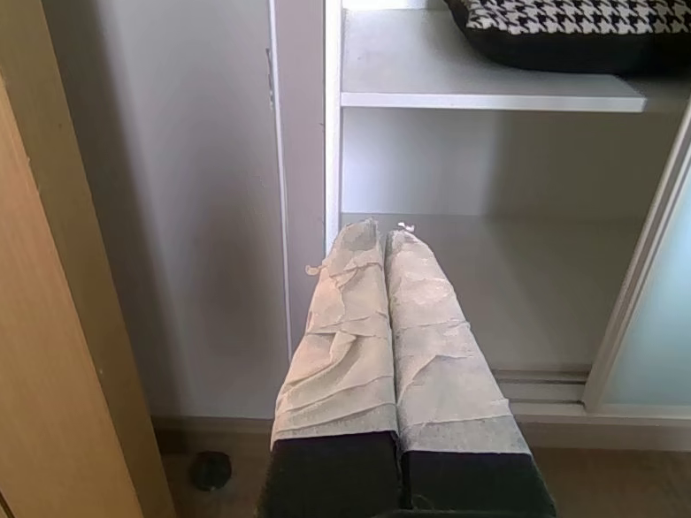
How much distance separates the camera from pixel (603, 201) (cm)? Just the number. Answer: 130.7
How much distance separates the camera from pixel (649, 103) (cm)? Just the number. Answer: 71.2
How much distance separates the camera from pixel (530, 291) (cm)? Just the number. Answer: 112.2
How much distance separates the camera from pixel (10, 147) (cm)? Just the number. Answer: 27.7
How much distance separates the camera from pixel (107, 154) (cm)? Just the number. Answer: 61.2
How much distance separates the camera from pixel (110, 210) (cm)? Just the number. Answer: 65.1
